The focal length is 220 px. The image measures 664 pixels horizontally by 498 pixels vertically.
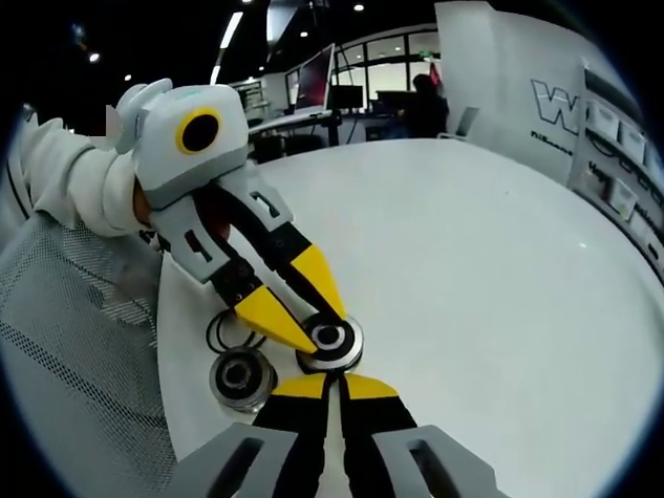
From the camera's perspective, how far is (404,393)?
4.25 inches

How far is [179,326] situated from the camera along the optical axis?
0.154 m

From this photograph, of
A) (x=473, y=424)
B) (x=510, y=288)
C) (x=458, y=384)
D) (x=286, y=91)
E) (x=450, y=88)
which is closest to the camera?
(x=473, y=424)

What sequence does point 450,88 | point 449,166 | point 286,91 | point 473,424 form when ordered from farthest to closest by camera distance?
1. point 286,91
2. point 450,88
3. point 449,166
4. point 473,424

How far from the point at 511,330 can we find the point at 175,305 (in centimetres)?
30.2

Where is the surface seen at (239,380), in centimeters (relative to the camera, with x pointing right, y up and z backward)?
(-5.3, -7.4, -10.3)

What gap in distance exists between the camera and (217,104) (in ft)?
0.312

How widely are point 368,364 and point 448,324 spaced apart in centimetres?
6.9

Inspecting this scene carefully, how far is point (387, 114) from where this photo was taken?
182.5cm

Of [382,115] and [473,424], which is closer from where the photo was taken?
[473,424]

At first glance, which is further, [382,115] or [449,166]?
[382,115]

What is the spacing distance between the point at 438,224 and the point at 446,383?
193 mm

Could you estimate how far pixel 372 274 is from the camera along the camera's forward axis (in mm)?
192

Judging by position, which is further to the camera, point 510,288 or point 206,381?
point 510,288

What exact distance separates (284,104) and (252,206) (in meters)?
4.964

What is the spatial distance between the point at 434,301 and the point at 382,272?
0.054 metres

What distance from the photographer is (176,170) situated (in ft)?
0.317

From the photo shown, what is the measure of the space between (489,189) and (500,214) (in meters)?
0.120

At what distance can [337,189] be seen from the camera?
349 millimetres

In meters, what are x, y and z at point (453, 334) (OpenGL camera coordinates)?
(0.089, -0.061, -0.135)

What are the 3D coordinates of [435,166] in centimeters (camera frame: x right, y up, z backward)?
(24.5, 20.1, -46.3)

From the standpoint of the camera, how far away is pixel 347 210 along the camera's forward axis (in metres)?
0.289

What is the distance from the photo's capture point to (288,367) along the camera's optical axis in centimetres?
12.8
